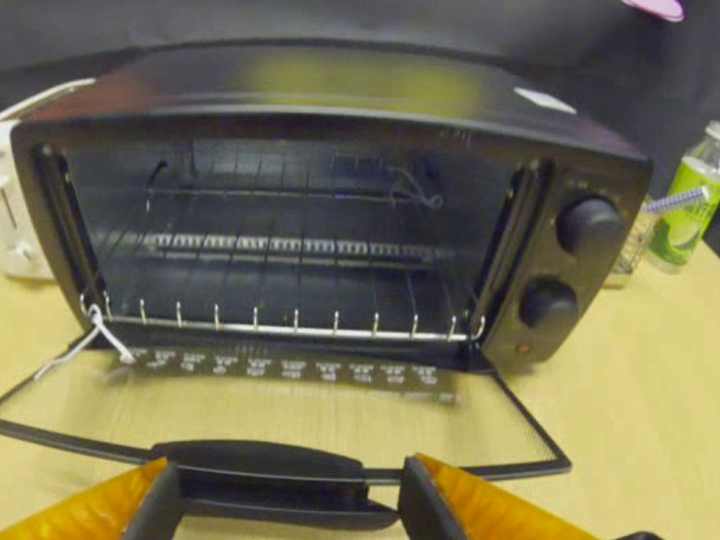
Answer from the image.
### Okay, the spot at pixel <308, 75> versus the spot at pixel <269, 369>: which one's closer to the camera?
the spot at pixel <308, 75>

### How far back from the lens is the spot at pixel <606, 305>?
~43.4 cm

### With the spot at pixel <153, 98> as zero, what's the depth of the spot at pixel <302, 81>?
~3.7 cm

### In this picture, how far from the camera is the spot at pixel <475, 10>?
~54.9 cm

